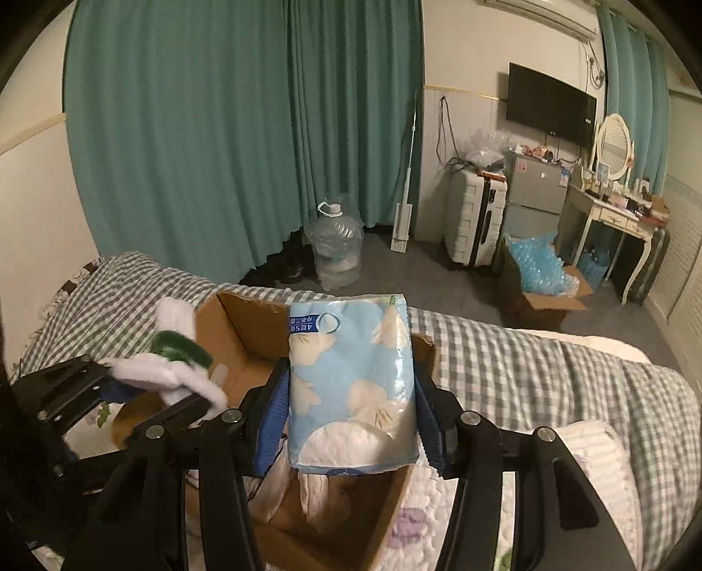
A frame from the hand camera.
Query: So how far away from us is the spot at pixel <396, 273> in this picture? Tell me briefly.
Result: Close to 162.0 centimetres.
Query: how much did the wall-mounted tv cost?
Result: Can't tell, there's nothing in the photo that shows its price.
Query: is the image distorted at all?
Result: Yes, it has a wide-angle look with curved lines and dark corners.
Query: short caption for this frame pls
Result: Gripper holding a pack over a cardboard box
